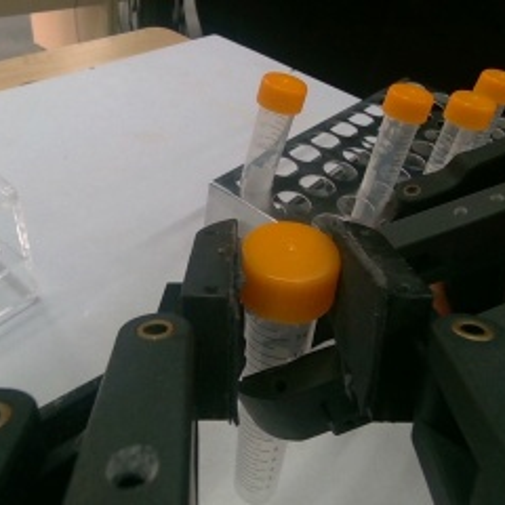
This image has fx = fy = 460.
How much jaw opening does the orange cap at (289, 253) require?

0.019 m

